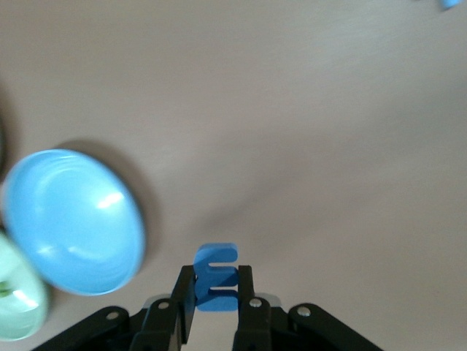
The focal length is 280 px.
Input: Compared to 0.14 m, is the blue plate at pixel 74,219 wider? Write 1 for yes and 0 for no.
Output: 1
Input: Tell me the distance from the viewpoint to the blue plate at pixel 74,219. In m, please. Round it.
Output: 0.35
